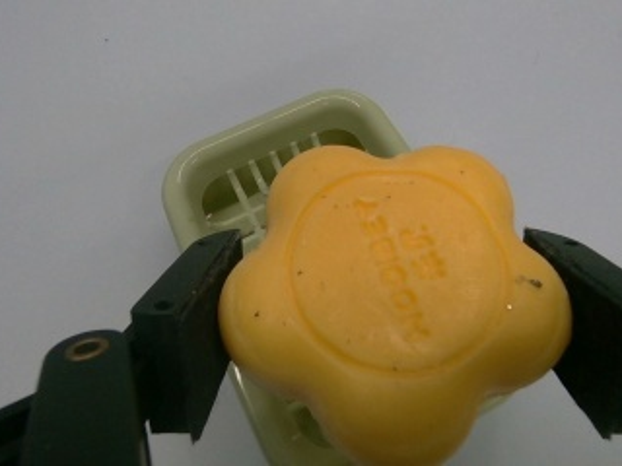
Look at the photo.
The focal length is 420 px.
Relative to the camera, point (x=311, y=327) sits at a depth of 6 centimetres.
Measured in 3D, the distance from point (x=535, y=332) to point (x=59, y=43) is 25 centimetres.
Seen from the camera, point (x=535, y=332) lies at a depth of 6 centimetres.
From where the picture was taken, point (x=210, y=447) is about 14 centimetres away.
